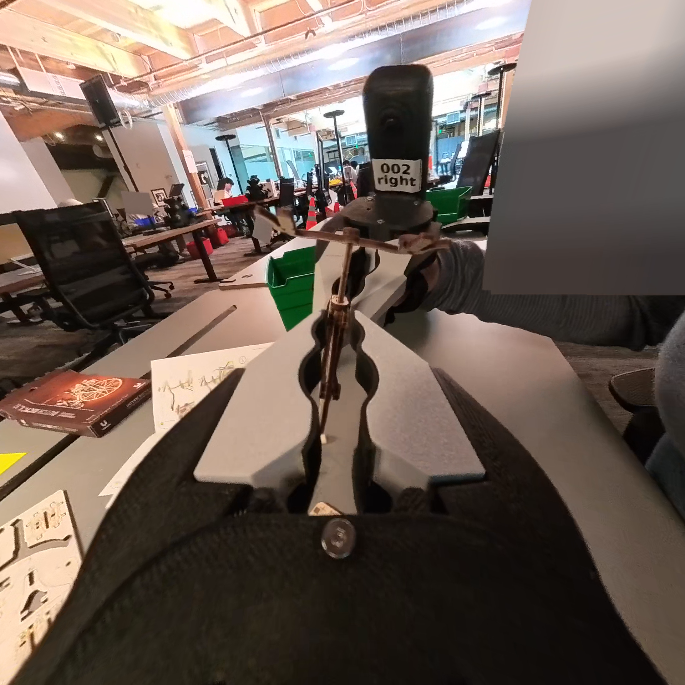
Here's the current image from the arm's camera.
What's the camera depth reading for the spot at (x=282, y=252)?
approximately 1.092 m
What's the camera depth reading for the spot at (x=567, y=482)?
approximately 0.221 m
What's the camera depth reading for the spot at (x=397, y=101)?
approximately 0.182 m
What's the camera depth reading for the spot at (x=237, y=35)?
approximately 4.878 m
What's the camera depth reading for the spot at (x=638, y=378)?
approximately 0.406 m
